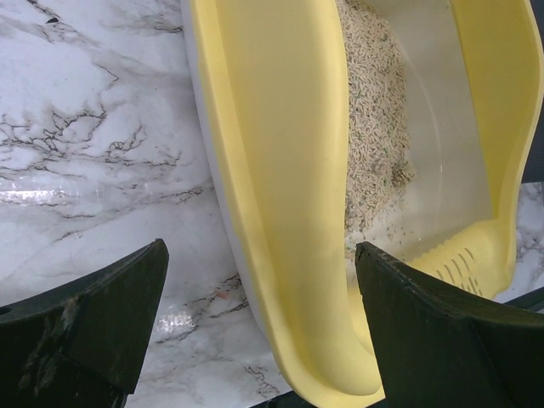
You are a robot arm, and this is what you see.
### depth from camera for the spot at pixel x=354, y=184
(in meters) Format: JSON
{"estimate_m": 0.316}

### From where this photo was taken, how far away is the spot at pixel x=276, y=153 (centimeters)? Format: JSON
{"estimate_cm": 15.8}

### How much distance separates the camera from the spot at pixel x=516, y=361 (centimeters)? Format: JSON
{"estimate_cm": 5.3}

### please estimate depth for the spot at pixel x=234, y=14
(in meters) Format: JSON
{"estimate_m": 0.170}

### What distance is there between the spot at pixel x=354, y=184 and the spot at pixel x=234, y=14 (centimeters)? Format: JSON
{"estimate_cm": 19.1}

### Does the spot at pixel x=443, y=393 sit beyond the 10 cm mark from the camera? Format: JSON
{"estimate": false}

